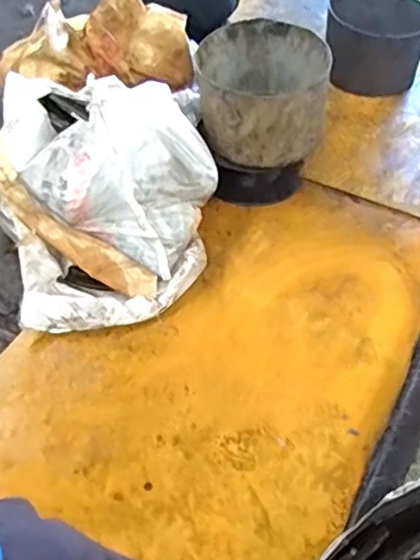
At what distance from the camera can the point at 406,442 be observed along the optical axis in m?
0.979

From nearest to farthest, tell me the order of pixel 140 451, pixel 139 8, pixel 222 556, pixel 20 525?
pixel 20 525, pixel 222 556, pixel 140 451, pixel 139 8

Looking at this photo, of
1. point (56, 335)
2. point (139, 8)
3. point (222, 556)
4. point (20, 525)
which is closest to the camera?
point (20, 525)

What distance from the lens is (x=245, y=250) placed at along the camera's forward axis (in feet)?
4.315

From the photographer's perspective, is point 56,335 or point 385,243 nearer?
point 56,335

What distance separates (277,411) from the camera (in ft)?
3.420

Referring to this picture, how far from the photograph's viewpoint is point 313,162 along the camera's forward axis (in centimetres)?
147.0

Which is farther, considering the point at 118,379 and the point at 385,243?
the point at 385,243

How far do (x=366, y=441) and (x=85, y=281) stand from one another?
611mm

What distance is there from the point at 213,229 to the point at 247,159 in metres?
0.171

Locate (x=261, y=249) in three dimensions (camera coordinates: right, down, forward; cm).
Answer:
(11.4, -6.5, 131.2)

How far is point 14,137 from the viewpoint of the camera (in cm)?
117.3

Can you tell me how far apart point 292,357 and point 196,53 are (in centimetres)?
69.3

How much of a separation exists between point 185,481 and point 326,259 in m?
0.570

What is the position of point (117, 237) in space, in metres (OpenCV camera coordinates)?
(-0.175, -0.080, 1.185)

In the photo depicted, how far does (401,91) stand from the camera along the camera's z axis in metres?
1.676

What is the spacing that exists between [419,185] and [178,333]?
0.701m

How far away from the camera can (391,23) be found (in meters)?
1.608

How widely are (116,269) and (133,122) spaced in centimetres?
28.2

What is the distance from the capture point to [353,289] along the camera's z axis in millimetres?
1227

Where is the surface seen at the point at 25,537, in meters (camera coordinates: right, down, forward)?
(-0.127, 0.178, 0.421)

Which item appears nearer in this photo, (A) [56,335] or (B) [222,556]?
(B) [222,556]

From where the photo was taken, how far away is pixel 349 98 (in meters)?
1.669
